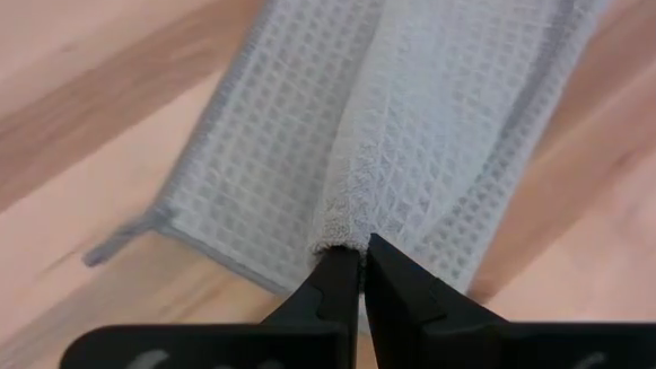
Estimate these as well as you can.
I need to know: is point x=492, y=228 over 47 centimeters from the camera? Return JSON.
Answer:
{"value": false}
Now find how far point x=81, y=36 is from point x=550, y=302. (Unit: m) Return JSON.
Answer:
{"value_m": 0.269}
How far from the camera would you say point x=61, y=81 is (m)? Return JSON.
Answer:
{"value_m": 0.153}
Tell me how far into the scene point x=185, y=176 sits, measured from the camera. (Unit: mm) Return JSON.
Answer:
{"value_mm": 163}
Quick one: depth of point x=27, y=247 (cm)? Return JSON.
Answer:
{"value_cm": 14.9}
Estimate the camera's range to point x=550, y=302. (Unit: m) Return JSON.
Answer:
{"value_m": 0.204}
